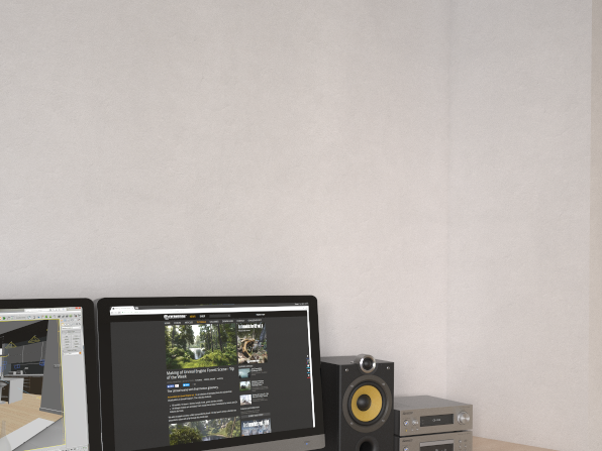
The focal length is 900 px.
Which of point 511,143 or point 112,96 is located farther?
point 511,143

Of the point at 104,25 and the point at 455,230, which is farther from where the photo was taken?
the point at 455,230

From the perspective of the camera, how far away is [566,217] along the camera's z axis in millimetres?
3036

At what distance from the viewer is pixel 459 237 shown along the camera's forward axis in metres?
3.37

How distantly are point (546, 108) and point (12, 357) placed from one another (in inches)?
77.6

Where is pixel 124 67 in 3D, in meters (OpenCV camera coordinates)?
(-0.48, -0.43, 2.48)

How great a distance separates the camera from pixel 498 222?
3239 mm

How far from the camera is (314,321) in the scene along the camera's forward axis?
8.88 feet

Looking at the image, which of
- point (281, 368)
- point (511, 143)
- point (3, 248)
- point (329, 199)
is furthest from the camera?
point (511, 143)

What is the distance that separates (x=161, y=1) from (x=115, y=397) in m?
1.11

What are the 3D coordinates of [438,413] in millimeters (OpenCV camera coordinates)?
(442, 602, 2831)

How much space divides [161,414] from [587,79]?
1.78 metres

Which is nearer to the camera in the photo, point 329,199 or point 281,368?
point 281,368

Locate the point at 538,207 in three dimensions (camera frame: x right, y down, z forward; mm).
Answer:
(833, -63, 3119)

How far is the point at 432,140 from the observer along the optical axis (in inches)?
132

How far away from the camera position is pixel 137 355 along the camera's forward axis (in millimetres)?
2339

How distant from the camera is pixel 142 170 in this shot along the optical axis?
2.51 metres

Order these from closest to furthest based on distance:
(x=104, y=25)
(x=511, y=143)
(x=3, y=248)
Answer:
(x=3, y=248) < (x=104, y=25) < (x=511, y=143)

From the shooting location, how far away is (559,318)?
3035 millimetres

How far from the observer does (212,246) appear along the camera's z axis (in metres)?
2.66

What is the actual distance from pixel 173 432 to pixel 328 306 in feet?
2.61

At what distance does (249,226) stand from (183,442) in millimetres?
709

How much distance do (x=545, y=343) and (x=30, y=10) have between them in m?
1.95
